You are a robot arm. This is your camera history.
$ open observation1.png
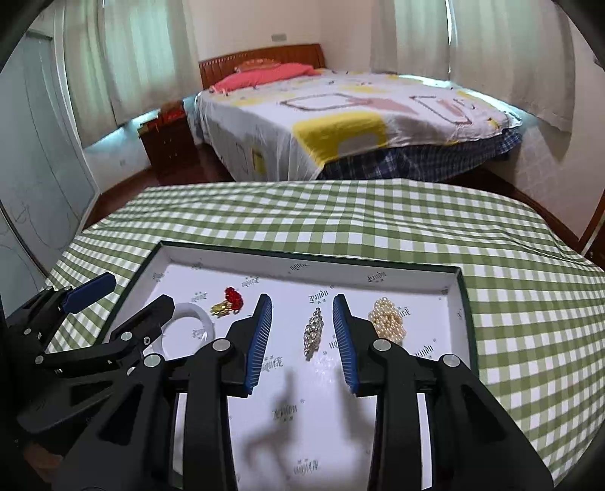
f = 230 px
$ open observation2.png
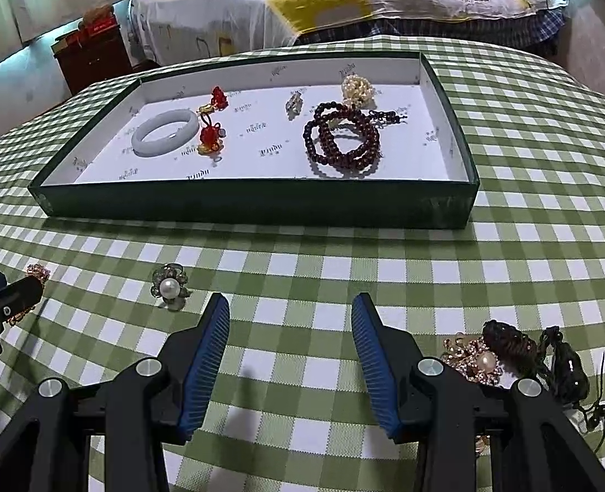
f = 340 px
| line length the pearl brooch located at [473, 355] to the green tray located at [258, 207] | 13.5 cm |
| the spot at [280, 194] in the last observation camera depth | 18.0 cm |
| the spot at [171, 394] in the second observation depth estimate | 7.2 cm |
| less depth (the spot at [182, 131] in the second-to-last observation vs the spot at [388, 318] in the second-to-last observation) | the spot at [388, 318] in the second-to-last observation |
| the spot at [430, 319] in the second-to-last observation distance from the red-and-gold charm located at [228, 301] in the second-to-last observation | 19.1 cm |
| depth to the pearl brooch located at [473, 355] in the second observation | 12.6 cm |
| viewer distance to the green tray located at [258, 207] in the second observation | 19.2 cm |
